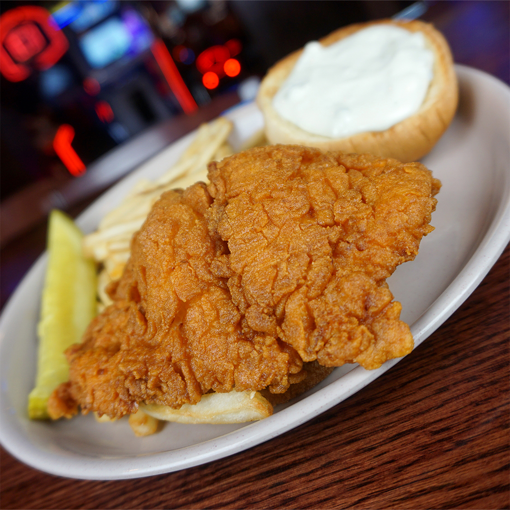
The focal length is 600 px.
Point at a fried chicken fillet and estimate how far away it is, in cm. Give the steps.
Pixel: (256, 280)
Edge pixels: (48, 405), (437, 182)
Apparent size = √((437 − 48)² + (405 − 182)²) = 448 px
Actual size ≈ 17.1 cm
Distance from the camera = focal length × actual size ÷ apparent size = 600 × 17.1 ÷ 448 = 22.9 cm
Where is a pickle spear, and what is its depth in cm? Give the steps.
Pixel: (62, 308)
Edge pixels: (45, 418), (74, 222)
Apparent size = √((74 − 45)² + (418 − 222)²) = 198 px
Actual size ≈ 10.7 cm
Distance from the camera = focal length × actual size ÷ apparent size = 600 × 10.7 ÷ 198 = 32.4 cm
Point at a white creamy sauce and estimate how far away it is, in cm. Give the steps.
Pixel: (357, 83)
Edge pixels: (276, 109), (433, 57)
Apparent size = √((433 − 276)² + (109 − 57)²) = 165 px
Actual size ≈ 8.2 cm
Distance from the camera = focal length × actual size ÷ apparent size = 600 × 8.2 ÷ 165 = 29.8 cm
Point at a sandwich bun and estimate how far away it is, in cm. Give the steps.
Pixel: (388, 139)
Edge pixels: (265, 116), (457, 96)
Apparent size = √((457 − 265)² + (116 − 96)²) = 193 px
Actual size ≈ 9.3 cm
Distance from the camera = focal length × actual size ÷ apparent size = 600 × 9.3 ÷ 193 = 28.9 cm
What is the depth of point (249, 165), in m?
0.249
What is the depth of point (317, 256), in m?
0.223
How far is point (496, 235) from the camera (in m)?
0.230
